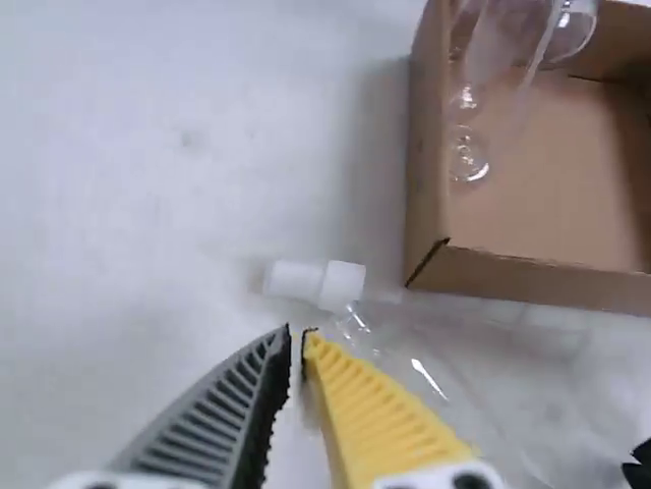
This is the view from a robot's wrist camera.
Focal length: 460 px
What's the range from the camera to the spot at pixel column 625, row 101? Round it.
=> It's 27 cm away.
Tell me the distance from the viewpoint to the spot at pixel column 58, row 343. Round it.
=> I'd say 19 cm.
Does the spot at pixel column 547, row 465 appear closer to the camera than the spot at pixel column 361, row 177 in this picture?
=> Yes
